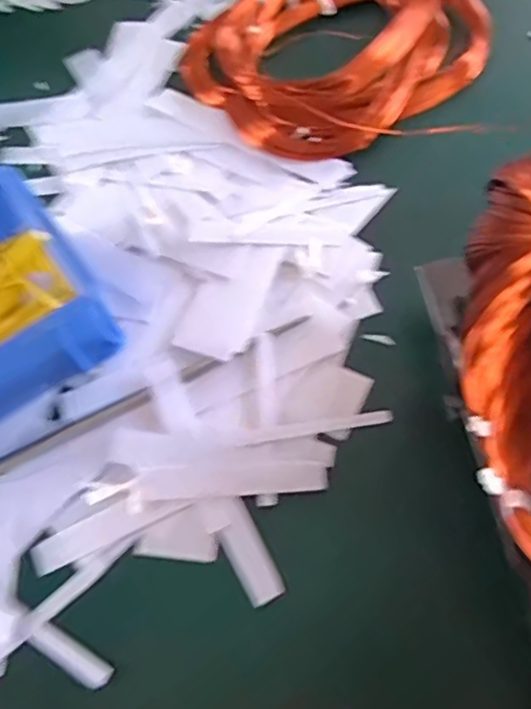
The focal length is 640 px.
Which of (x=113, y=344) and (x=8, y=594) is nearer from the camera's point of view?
(x=8, y=594)

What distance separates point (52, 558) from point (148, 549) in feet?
0.137

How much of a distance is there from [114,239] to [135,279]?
2.8 cm

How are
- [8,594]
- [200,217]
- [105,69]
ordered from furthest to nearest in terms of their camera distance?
[105,69] → [200,217] → [8,594]

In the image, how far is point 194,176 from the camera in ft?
1.160

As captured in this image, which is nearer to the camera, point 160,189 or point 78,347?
point 78,347

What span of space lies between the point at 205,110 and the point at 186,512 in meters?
0.234

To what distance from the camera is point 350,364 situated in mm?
305

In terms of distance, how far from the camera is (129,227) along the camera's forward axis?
0.342 metres

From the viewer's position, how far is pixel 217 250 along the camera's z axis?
328 millimetres

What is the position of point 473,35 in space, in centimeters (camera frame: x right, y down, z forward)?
(13.3, -20.5, 39.6)

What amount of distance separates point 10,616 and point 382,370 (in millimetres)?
191

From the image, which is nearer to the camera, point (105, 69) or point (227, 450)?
point (227, 450)

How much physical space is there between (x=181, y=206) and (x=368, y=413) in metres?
0.150

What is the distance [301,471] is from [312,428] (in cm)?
2.1

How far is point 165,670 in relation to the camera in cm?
25.6

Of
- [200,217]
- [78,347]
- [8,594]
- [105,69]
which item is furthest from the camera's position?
[105,69]

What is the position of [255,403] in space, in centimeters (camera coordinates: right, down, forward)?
(-0.5, 2.2, 29.6)

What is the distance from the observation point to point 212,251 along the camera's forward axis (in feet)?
1.076

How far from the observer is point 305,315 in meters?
0.313

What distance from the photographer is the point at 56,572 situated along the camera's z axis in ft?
0.914

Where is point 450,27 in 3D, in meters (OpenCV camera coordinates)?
(0.118, -0.208, 0.394)

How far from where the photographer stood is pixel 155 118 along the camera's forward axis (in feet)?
1.230
